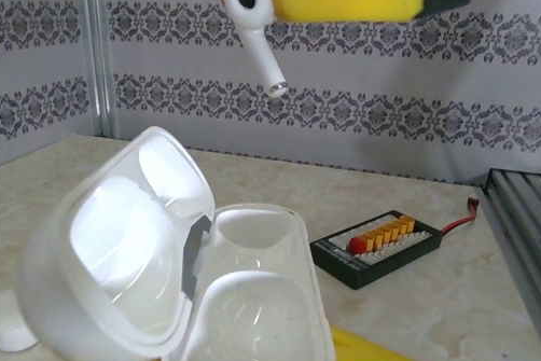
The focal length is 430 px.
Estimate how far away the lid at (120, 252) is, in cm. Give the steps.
True span: about 2.4 cm
Edge pixels: (65, 197), (187, 319)
Apparent span = sqrt((187 - 65)^2 + (319 - 197)^2) = 173 px
Depth = focal length * true span / apparent span = 430 * 2.4 / 173 = 6.0 cm
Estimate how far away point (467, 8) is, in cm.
62.1
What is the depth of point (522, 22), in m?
0.607
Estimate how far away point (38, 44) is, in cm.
70.1
